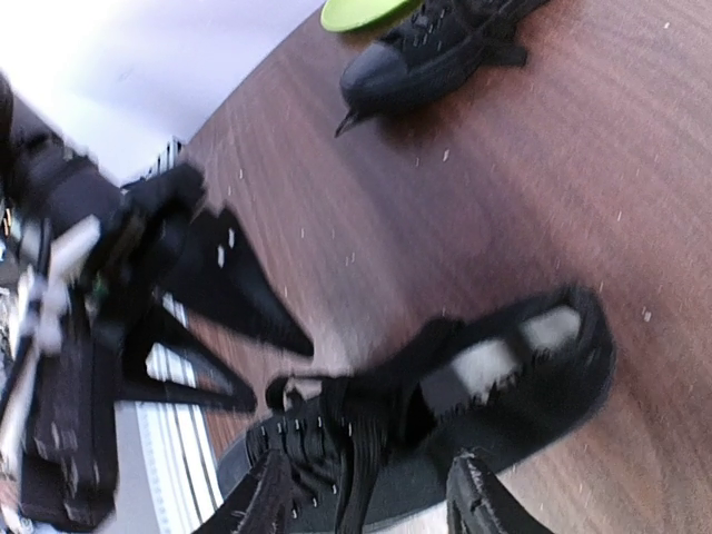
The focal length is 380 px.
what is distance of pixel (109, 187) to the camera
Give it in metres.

Pixel (109, 187) sits about 0.129 m away.

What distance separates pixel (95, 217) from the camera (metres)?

I'd say 0.116 m.

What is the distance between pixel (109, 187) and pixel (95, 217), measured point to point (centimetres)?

Around 2.0 cm, point to point.

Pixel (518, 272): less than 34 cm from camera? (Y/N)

Y.

